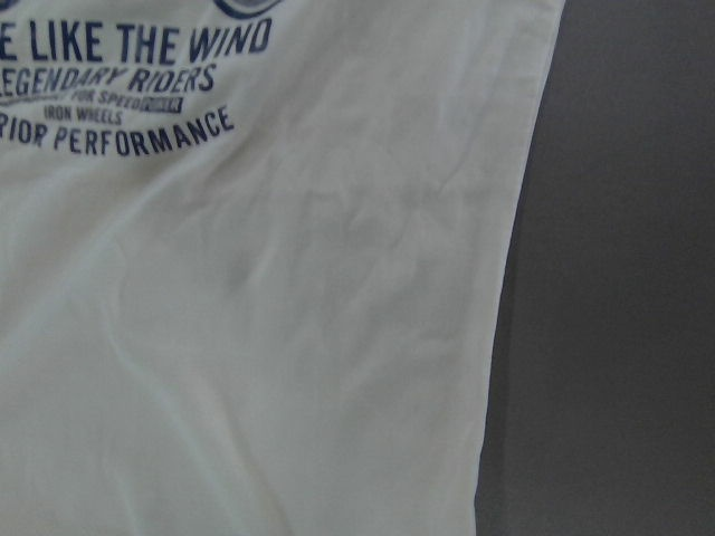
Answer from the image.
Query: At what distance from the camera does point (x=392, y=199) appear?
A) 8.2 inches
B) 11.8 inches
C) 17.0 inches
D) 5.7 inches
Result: A
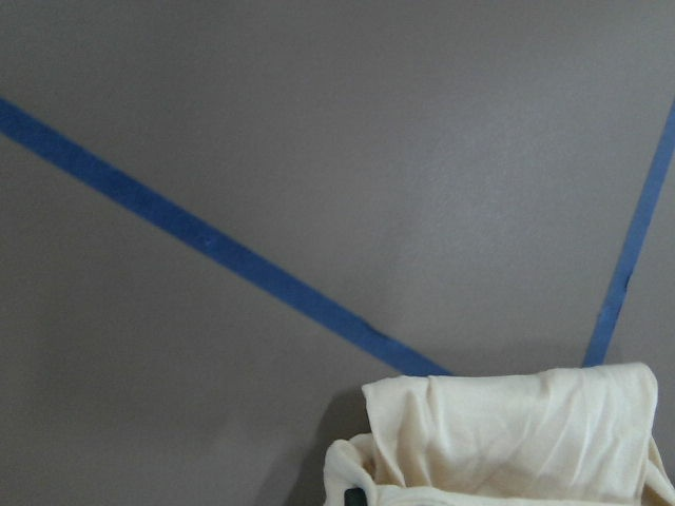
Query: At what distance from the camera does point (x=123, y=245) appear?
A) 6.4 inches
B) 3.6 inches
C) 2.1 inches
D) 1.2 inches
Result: A
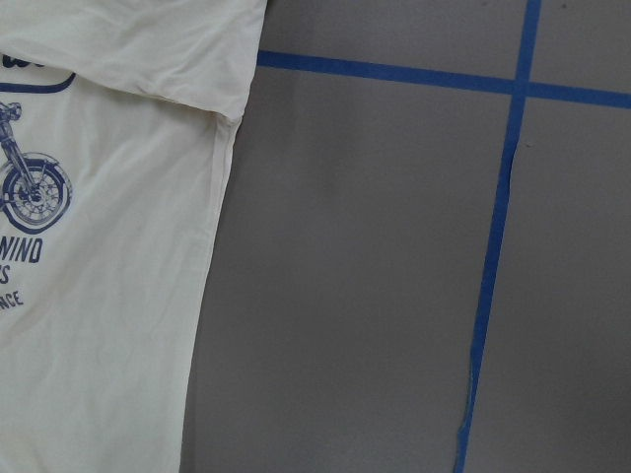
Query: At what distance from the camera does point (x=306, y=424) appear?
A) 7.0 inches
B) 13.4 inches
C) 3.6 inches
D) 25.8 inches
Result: B
